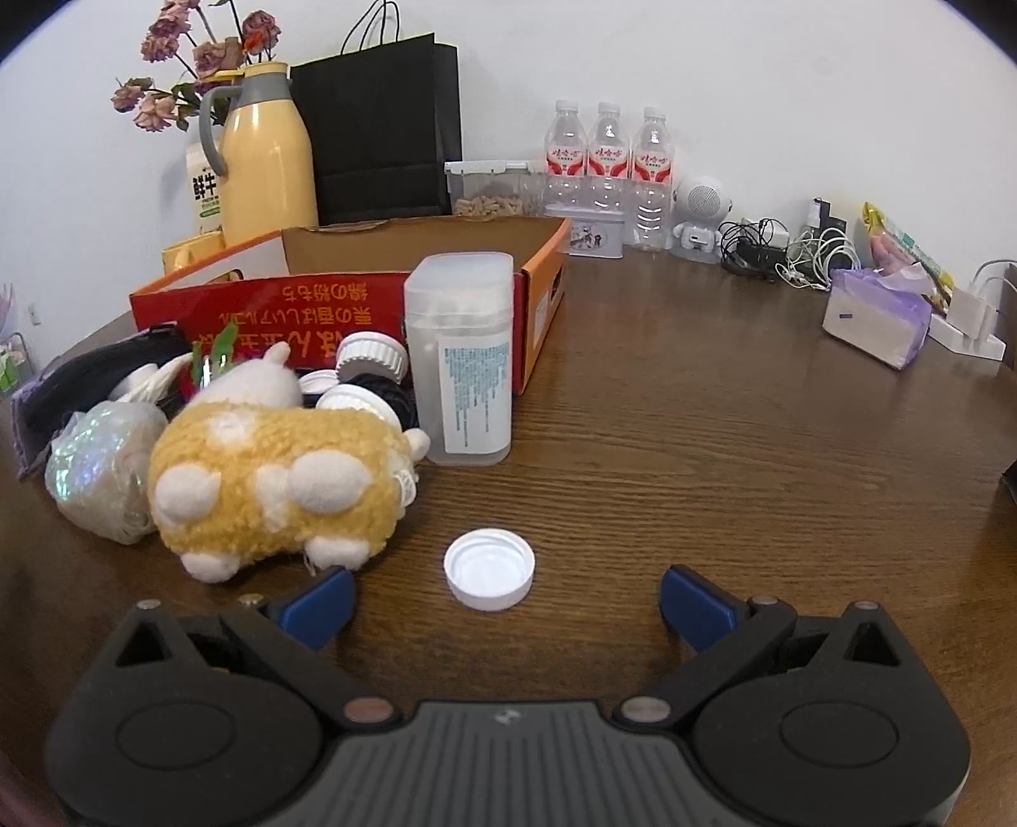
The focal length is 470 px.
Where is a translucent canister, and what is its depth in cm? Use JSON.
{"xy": [457, 294], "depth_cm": 16.9}
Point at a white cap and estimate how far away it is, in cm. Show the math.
Location: (489, 567)
Edge pixels: (444, 570), (533, 570)
Size in pixels = 533 - 444 = 89 px
Actual size ≈ 2.9 cm
Depth = focal length · actual size / size in pixels = 470 · 2.9 / 89 = 15.3 cm
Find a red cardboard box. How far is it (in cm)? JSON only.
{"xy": [309, 288], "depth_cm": 24.1}
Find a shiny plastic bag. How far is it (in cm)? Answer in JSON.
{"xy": [107, 509], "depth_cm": 14.0}
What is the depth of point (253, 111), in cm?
41.1
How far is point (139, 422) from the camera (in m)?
0.152
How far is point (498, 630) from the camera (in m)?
0.144
